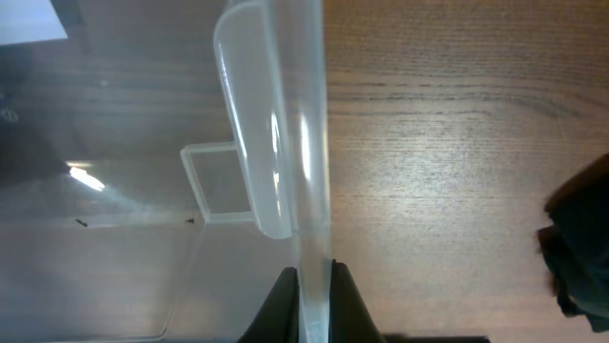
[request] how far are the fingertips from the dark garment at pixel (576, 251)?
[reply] 27.2 cm
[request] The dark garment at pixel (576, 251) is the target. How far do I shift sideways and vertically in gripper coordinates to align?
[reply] 22.2 cm right and 9.1 cm down
